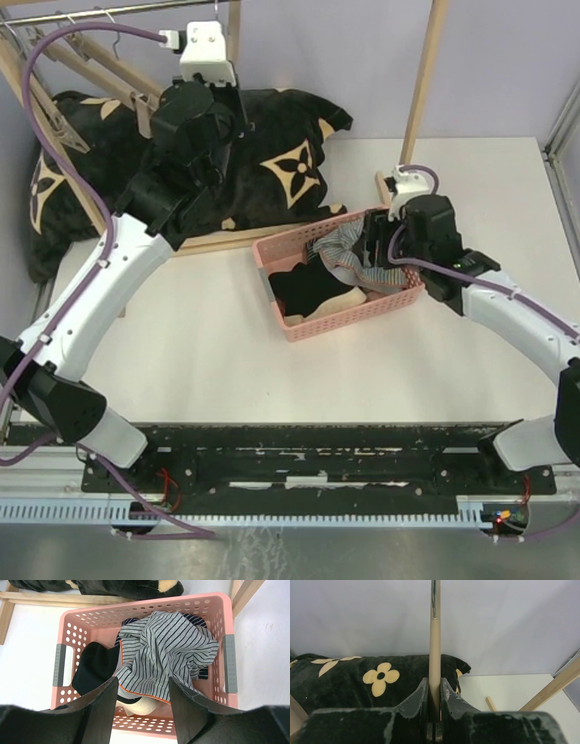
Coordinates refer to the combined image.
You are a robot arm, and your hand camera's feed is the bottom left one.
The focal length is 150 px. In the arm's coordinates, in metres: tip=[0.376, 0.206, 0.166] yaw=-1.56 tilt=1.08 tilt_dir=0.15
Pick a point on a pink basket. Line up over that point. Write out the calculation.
Pink basket: at (143, 603)
Spot straight below the gripper: (154, 681)
Offset right in the image ≈ -0.017 m
Offset up in the image ≈ 0.128 m
Image right, in the arm's axes = (cos(yaw), sin(yaw)) = (cos(-1.56), sin(-1.56)) = (0.011, -1.000)
Image up, in the arm's axes = (-sin(yaw), cos(yaw)) = (1.000, 0.011)
Move = offset right × image right + offset up × image up = -0.017 × (0.011, -1.000) + 0.128 × (1.000, 0.011) = (0.128, 0.018) m
Goal = tip + move = (0.376, 0.206) + (0.128, 0.018) = (0.504, 0.224) m
Length of the move = √(0.128² + 0.018²) = 0.129 m
Lined up before the move (within 0.02 m)? 0.129 ≥ 0.02, so no
